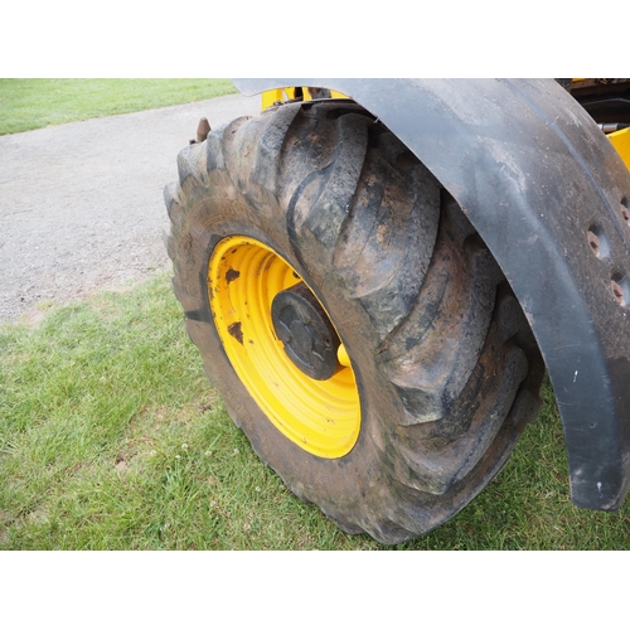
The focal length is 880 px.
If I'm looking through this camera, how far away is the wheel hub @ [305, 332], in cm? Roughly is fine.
251 cm
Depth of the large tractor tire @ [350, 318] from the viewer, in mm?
2049 mm
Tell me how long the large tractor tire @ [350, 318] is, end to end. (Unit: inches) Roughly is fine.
43 in
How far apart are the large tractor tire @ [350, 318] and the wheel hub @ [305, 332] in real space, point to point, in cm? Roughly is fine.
48 cm
